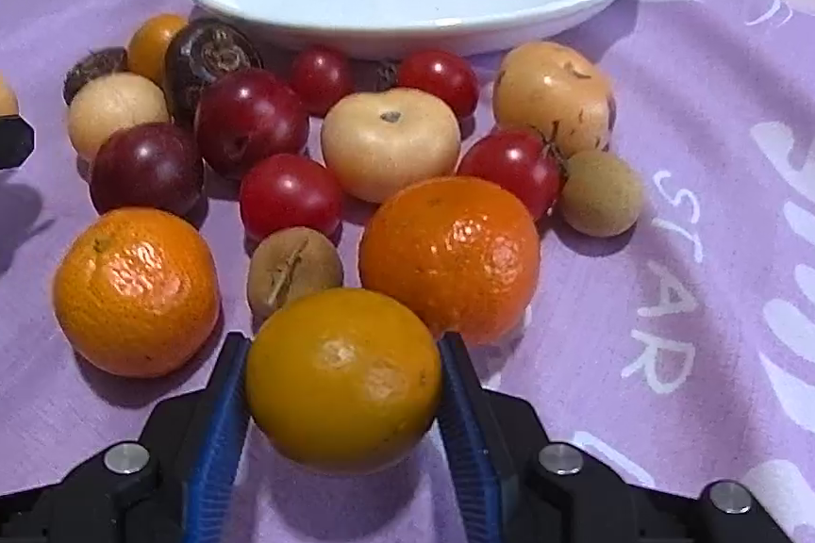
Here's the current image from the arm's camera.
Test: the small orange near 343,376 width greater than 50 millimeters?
No.
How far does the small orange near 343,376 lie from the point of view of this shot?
9.9 centimeters.
